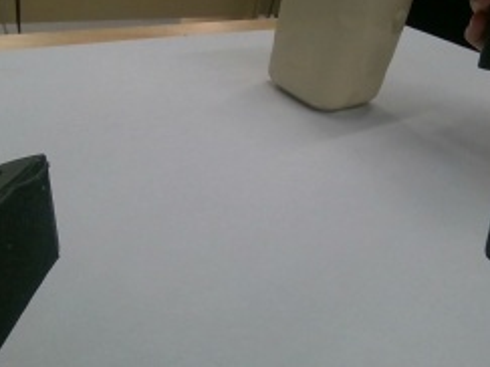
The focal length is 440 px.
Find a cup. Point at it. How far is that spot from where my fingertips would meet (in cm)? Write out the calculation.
Where the fingertips would meet: pixel (265, 190), depth ≈ 11.2 cm
Cup: pixel (345, 3), depth ≈ 30.8 cm
Ahead = object depth − fingertip depth = 30.8 − 11.2 = 19.6 cm
Right of the fingertips ≈ 7.6 cm
Down from the fingertips ≈ -12.1 cm
Distance = √(ahead² + right² + down²) = √(19.6² + 7.6² + (-12.1)²) = 24.3 cm
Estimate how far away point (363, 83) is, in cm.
35.5
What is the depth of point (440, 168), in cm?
31.0
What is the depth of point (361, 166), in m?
0.30
